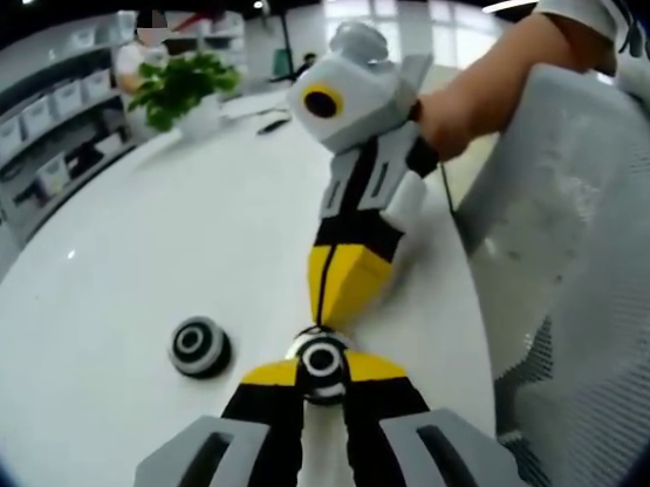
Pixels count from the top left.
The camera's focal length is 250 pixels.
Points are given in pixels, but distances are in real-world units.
Between the spot at pixel (396, 150) and the spot at pixel (487, 375), the distance is 0.15 meters.
The spot at pixel (409, 322) lies at roughly 0.15 meters from the camera.
In camera coordinates, the small metal wheel at (321, 356) has a depth of 0.13 meters.
distance from the small metal wheel at (321, 356) to the spot at pixel (464, 340) is roughly 0.09 meters
From where the picture was taken, the spot at pixel (195, 297) is about 0.19 meters away.
As far as I can tell, the spot at pixel (464, 340) is 0.14 meters from the camera.
The scene depth at the spot at pixel (300, 102) is 0.15 meters.
The spot at pixel (251, 395) is at a depth of 0.07 meters.
